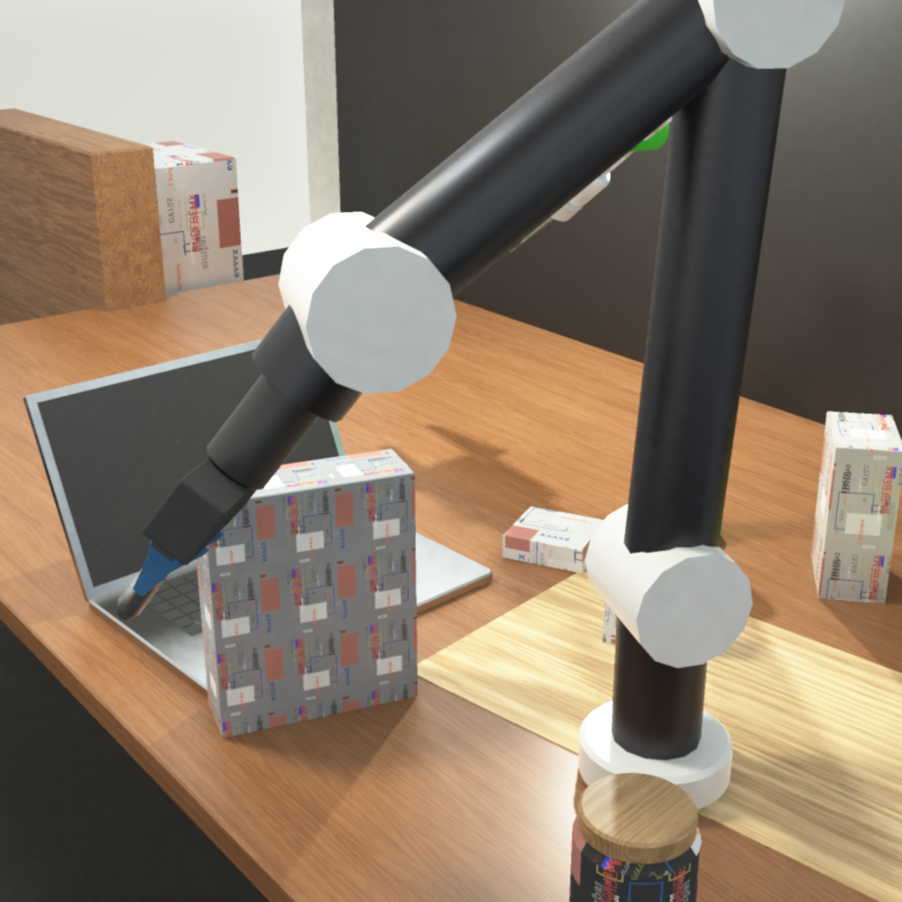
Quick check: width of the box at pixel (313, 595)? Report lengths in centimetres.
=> My estimate is 17.8 cm.
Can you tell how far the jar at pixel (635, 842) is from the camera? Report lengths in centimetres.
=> It's 75.8 cm away.
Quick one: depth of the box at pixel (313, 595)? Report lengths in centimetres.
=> Roughly 107.0 cm.
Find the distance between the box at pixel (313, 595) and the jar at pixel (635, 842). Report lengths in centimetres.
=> roughly 39.5 cm
